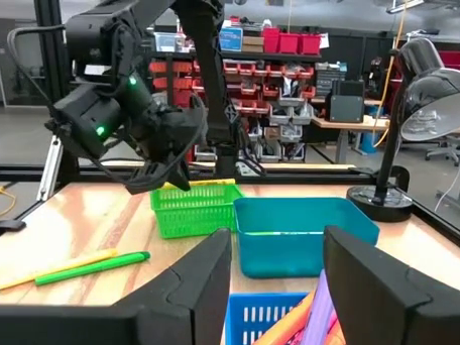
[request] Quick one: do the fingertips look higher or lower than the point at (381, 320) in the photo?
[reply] The fingertips are higher in the photo.
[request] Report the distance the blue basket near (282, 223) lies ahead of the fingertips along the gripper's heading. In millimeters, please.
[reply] The blue basket near (282, 223): 366 mm.
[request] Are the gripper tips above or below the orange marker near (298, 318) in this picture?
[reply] In the picture, the gripper tips are above the orange marker near (298, 318).
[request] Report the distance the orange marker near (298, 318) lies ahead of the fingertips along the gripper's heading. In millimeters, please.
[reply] The orange marker near (298, 318): 125 mm.
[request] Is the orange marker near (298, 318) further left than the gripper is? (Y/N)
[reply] N
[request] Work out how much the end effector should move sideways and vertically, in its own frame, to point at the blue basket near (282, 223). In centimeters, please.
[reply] Move the gripper 5.3 cm to the right and 18.7 cm down.
